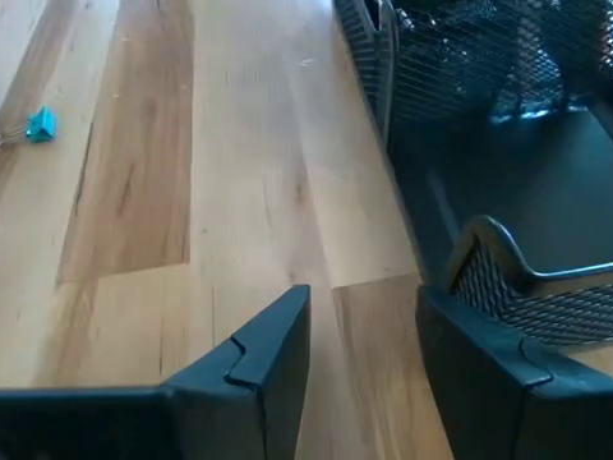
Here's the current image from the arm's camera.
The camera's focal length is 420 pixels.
Left or right: where is the small teal clip at pixel <36, 124> relative to the jaws? Left
